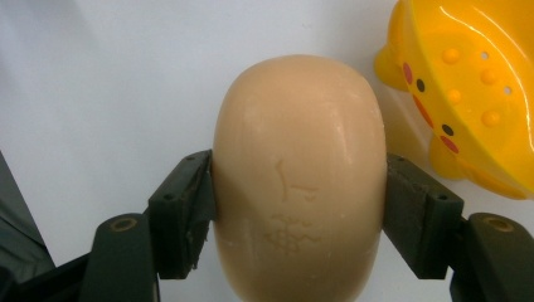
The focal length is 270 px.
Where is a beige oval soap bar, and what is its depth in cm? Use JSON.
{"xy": [299, 171], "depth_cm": 7.3}
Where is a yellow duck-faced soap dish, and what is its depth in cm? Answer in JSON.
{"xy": [455, 57], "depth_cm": 12.9}
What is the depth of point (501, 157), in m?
0.123
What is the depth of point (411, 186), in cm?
7.4
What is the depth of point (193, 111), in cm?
16.3
